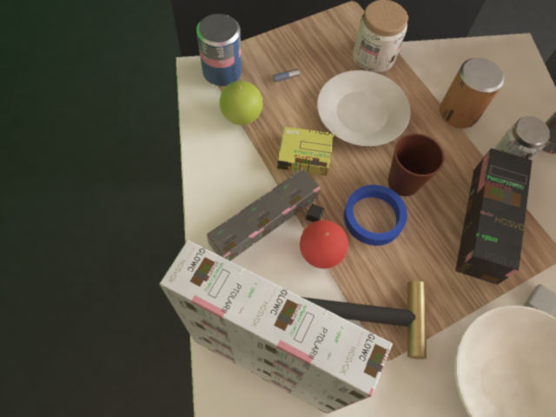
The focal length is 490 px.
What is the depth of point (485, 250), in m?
0.709
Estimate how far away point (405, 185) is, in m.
0.782
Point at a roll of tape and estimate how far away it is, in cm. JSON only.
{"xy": [386, 197], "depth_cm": 80.7}
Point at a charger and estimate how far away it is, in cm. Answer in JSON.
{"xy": [542, 300], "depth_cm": 73.8}
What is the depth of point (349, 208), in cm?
78.3
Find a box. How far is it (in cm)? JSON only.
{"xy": [263, 215], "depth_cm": 75.1}
